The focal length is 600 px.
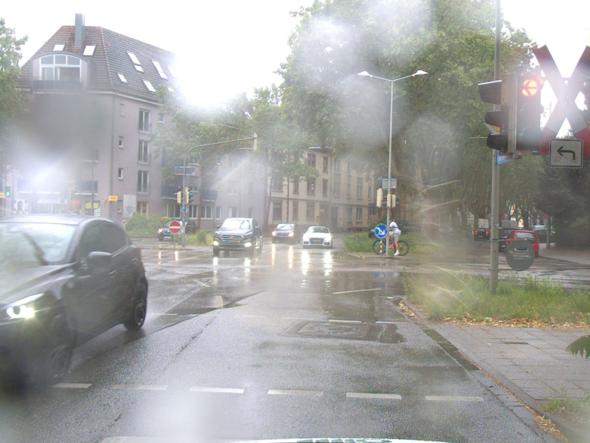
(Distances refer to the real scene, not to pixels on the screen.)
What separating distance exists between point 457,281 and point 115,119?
156 ft

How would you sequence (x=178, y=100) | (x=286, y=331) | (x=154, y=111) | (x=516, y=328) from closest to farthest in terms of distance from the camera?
(x=286, y=331) < (x=516, y=328) < (x=178, y=100) < (x=154, y=111)

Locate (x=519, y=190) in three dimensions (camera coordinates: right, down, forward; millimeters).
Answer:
(2740, -360, 7201)

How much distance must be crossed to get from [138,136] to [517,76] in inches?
2049

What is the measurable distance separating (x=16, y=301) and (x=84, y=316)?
642 mm

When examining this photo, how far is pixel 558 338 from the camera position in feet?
25.8

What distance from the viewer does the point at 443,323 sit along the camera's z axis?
8.94 meters

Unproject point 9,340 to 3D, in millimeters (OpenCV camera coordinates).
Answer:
(-2544, 1013, 5400)

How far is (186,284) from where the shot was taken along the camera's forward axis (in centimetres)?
2999

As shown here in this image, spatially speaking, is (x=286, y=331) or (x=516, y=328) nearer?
(x=286, y=331)

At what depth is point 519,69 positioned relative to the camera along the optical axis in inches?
277

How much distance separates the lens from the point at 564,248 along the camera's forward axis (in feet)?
137

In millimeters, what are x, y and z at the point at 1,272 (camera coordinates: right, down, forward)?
(-2650, 438, 5463)

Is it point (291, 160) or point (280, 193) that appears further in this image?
point (280, 193)

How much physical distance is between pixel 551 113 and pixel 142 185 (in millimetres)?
52573

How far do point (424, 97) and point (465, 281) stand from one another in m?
26.8

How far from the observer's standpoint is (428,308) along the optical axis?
401 inches

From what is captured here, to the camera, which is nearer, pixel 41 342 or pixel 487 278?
pixel 41 342

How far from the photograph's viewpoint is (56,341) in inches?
220

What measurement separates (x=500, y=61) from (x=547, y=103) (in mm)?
735

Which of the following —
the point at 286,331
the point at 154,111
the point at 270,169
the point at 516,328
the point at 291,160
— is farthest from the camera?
the point at 270,169

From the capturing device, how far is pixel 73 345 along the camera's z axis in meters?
5.71

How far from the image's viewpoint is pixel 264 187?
73.0 m
